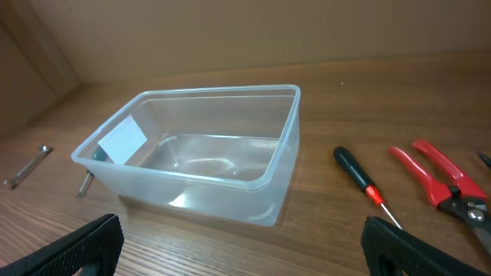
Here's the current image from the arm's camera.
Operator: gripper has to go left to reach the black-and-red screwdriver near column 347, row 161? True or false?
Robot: false
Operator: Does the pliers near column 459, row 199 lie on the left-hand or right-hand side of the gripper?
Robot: Right!
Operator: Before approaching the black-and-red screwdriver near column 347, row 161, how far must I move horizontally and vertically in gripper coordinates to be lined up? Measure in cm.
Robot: Go 13.6 cm right and 9.4 cm down.
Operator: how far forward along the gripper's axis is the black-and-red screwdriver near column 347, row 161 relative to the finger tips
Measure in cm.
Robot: About 21.5 cm along the axis.
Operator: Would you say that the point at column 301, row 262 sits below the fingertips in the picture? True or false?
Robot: True.
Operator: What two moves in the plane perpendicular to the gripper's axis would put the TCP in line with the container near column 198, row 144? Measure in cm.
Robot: Go 8.7 cm left and 13.6 cm down.
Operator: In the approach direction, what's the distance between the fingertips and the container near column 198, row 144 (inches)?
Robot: About 13.7 in, forward only.
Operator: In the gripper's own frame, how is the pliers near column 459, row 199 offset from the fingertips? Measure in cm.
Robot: Move 22.5 cm right, 9.5 cm down and 13.7 cm forward.
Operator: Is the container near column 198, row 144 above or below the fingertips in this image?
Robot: The container near column 198, row 144 appears above the fingertips in the image.
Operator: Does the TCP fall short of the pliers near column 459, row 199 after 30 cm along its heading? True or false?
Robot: false
